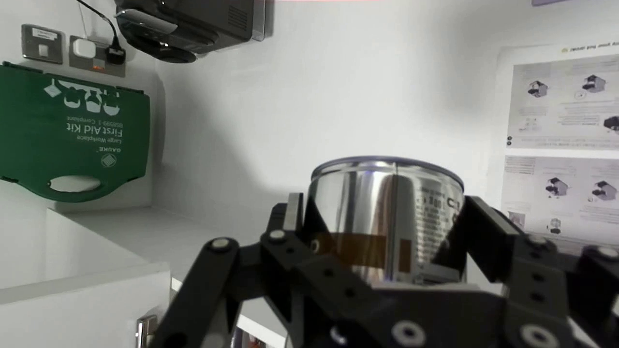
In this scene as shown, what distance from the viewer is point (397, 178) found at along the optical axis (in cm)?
13.5

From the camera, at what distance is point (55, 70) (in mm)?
883

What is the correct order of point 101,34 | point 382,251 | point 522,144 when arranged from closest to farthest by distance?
point 382,251 → point 522,144 → point 101,34

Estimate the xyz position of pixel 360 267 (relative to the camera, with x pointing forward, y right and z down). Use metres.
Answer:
(0.127, 0.021, 0.036)

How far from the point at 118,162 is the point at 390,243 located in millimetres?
975

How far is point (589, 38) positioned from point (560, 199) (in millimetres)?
198

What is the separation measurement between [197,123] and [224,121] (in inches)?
4.91

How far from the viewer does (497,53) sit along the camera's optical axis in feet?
1.522

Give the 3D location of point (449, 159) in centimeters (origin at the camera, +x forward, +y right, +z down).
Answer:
(50.5, 22.1, -2.1)

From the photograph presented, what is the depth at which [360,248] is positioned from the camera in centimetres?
13.0

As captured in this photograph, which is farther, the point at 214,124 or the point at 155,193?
the point at 155,193

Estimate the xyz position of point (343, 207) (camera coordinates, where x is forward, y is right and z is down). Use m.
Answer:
(0.139, 0.016, 0.014)

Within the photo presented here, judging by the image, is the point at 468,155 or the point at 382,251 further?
the point at 468,155

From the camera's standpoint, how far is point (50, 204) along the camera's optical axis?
34.68 inches

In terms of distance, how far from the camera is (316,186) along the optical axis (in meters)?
0.156

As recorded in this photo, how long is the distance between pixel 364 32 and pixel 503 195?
1.181 feet

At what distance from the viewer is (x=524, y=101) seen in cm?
44.2

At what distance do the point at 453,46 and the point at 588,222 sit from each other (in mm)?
295

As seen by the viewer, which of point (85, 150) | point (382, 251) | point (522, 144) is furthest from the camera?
point (85, 150)

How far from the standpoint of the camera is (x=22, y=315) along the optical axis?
0.381 m

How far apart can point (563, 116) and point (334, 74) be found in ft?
1.210

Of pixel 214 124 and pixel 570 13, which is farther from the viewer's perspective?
pixel 214 124

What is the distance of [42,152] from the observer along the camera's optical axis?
0.793m
